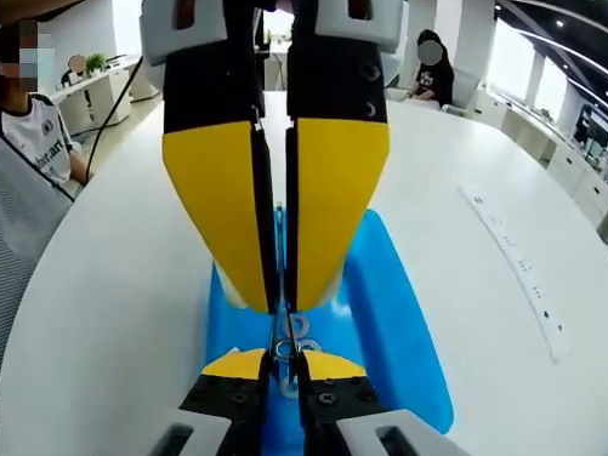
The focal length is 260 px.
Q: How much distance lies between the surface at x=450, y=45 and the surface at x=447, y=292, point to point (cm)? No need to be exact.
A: 420
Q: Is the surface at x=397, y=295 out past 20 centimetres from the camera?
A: no
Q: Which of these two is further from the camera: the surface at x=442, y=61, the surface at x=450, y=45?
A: surface at x=450, y=45
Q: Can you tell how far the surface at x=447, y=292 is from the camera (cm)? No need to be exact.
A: 21
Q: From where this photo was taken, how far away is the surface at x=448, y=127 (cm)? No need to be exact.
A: 57
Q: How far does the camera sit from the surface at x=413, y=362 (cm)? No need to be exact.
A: 13
